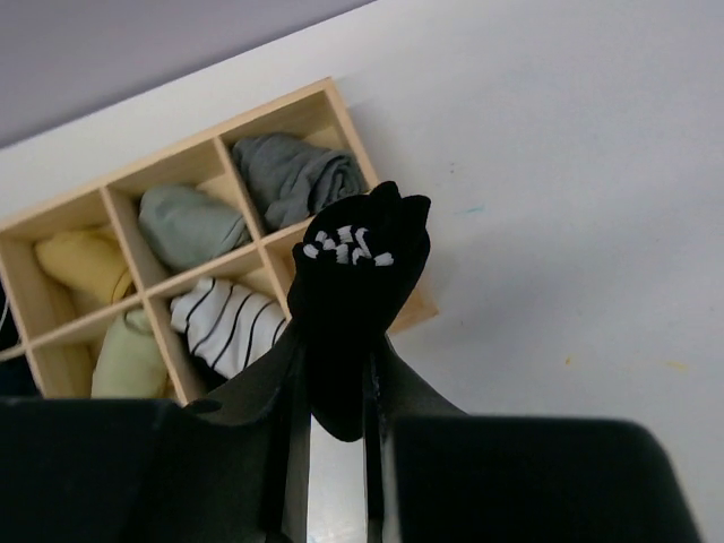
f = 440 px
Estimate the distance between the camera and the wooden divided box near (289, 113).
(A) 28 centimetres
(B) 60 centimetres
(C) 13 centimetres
(A) 28 centimetres
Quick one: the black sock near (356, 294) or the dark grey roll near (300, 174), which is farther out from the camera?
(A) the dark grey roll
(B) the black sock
(A) the dark grey roll
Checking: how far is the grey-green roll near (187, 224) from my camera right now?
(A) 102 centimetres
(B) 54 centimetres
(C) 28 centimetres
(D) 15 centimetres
(C) 28 centimetres
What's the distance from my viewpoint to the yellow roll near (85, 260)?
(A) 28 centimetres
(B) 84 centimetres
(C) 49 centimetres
(A) 28 centimetres
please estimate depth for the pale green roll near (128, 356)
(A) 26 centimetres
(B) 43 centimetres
(A) 26 centimetres
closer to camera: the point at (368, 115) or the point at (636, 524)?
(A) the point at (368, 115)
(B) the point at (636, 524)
(B) the point at (636, 524)
